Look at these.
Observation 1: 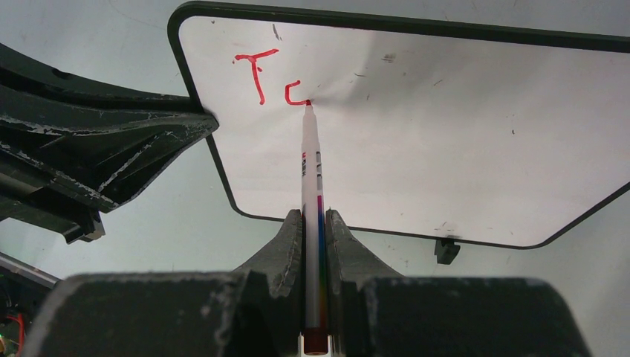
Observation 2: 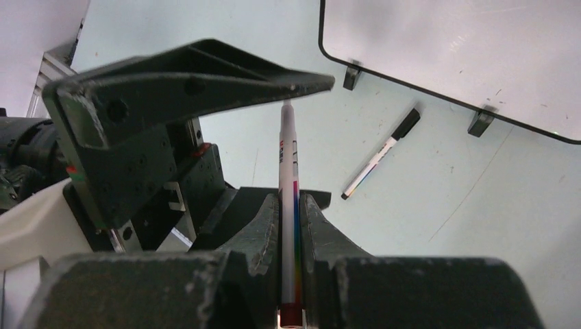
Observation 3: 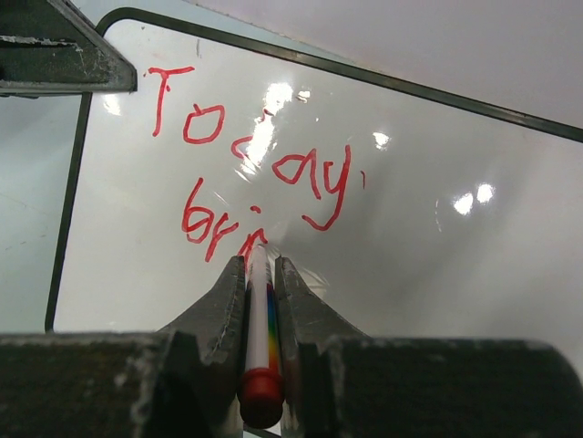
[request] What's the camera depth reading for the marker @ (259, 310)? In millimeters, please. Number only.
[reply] 101
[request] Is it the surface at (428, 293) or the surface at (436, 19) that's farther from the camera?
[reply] surface at (436, 19)
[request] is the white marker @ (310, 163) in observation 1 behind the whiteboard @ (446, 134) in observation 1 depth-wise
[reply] No
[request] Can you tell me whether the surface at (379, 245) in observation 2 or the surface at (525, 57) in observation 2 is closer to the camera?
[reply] surface at (525, 57) in observation 2
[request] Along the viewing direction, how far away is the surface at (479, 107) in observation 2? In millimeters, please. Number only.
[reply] 312
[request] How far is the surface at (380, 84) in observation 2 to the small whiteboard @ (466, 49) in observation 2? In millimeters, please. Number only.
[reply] 107
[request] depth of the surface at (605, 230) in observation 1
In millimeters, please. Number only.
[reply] 319
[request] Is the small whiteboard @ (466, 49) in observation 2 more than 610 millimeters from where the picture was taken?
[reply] No
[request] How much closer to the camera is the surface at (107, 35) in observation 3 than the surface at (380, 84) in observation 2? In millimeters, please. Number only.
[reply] 168
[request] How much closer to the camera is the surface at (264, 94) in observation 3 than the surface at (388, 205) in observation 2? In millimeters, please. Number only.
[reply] 181
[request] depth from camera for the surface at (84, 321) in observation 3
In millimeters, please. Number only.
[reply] 227
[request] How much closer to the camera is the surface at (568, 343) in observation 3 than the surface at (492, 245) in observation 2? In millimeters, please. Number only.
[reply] 144
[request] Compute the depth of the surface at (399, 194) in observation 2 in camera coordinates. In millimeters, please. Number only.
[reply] 371
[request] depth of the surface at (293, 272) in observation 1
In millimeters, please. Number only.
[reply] 82
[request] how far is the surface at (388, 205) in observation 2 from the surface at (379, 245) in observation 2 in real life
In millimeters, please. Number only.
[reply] 56
